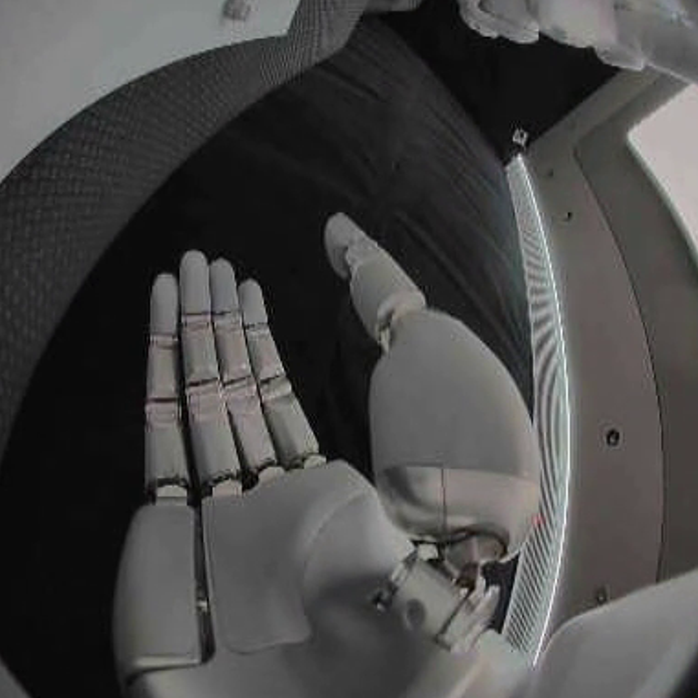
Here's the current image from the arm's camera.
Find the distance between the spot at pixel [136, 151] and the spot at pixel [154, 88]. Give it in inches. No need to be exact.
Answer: 2 in
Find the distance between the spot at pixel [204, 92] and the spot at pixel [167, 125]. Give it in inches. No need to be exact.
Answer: 2 in
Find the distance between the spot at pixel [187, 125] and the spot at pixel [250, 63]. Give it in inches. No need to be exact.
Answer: 5 in
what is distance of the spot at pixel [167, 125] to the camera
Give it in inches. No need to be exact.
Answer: 6 in
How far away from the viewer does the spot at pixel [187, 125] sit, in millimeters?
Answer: 193 mm
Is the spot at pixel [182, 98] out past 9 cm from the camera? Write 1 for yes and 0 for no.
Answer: 1
